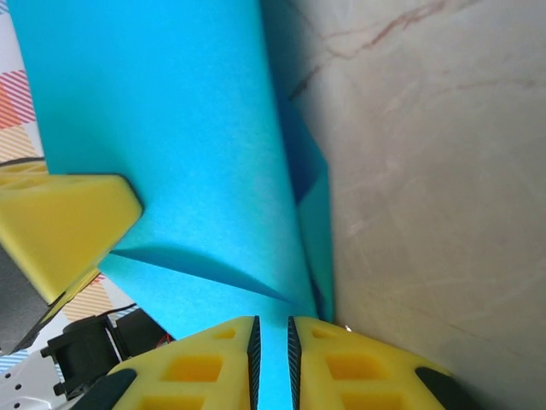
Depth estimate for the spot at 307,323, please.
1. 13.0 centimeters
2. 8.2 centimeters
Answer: 2.
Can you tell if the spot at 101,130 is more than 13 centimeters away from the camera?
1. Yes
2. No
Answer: 2.
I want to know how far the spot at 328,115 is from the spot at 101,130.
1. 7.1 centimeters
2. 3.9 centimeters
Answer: 1.
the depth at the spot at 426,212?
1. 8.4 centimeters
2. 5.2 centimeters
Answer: 2.
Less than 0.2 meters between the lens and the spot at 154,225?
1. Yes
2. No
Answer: 1.
